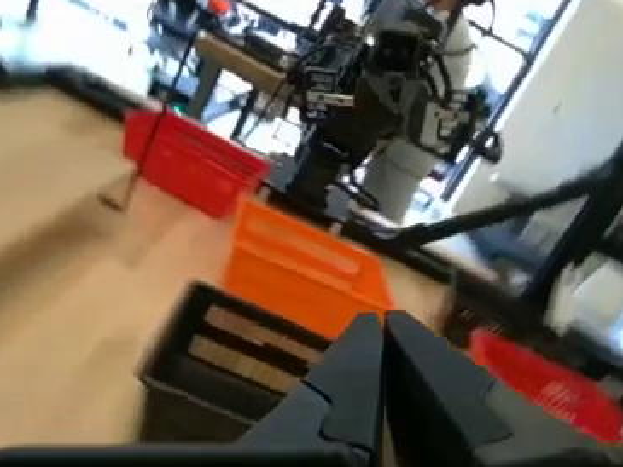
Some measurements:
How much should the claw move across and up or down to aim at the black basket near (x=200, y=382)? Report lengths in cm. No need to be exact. 10 cm to the left and 16 cm down to line up with the black basket near (x=200, y=382).
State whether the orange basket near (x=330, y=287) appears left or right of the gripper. My answer: left.
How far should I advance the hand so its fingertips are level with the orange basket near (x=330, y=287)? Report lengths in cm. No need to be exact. Something like 33 cm.
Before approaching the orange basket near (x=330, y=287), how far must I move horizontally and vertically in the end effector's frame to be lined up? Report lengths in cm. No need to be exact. The sideways and vertical offset from the gripper's axis to the orange basket near (x=330, y=287) is 1 cm to the left and 14 cm down.
